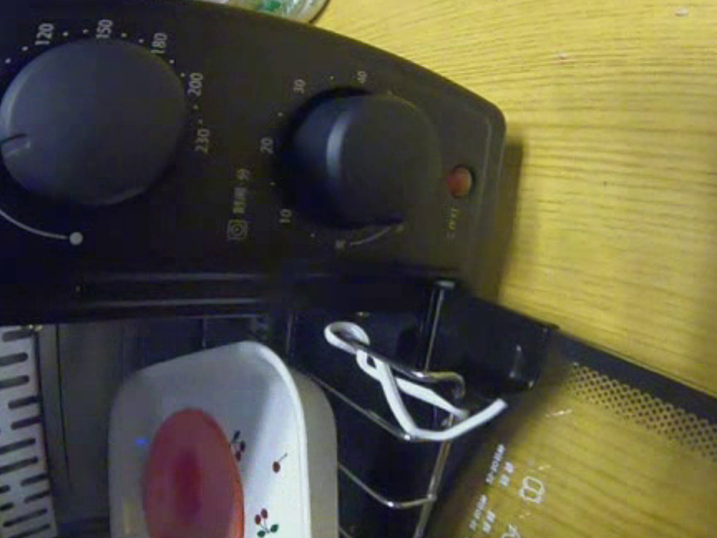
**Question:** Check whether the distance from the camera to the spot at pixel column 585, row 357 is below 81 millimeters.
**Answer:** no

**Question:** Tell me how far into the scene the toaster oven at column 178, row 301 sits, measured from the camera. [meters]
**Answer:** 0.113 meters

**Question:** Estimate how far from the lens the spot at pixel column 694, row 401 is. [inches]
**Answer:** 5.4 inches

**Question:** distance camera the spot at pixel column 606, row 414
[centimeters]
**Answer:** 15.9 centimeters

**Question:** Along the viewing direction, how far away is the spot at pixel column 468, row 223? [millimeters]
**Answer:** 160 millimeters

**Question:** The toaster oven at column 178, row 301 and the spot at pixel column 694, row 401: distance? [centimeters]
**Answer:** 14.6 centimeters

